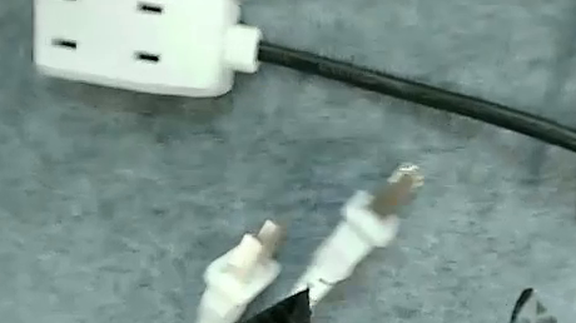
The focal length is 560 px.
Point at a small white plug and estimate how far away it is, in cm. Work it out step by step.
Position in the image: (238, 276)
Edge pixels: (207, 269), (247, 305)
Apparent span = √((247 − 207)² + (305 − 269)²) = 54 px
Physical span ≈ 1.5 cm
Distance from the camera = focal length × physical span ÷ apparent span = 560 × 1.5 ÷ 54 = 15.6 cm
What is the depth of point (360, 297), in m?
0.168
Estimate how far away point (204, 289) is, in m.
0.177
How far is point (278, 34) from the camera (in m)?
0.153
